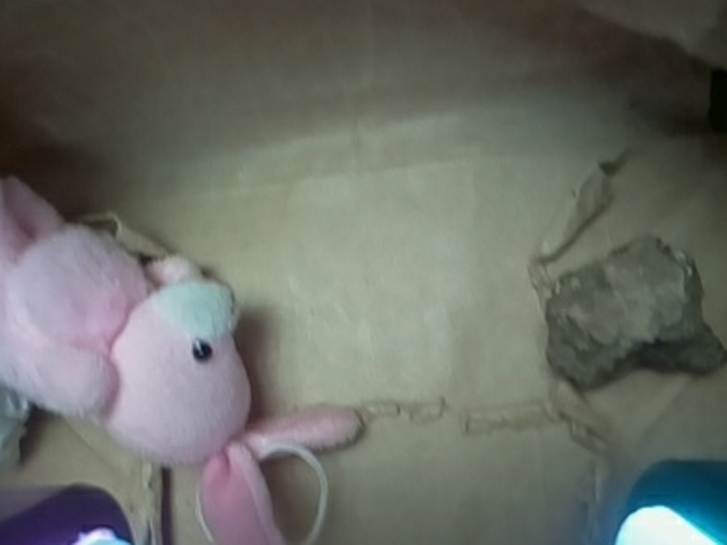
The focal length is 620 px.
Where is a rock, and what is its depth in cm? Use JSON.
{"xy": [625, 311], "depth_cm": 12.1}
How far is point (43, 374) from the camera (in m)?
0.120
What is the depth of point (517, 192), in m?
0.153
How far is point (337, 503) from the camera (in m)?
0.151
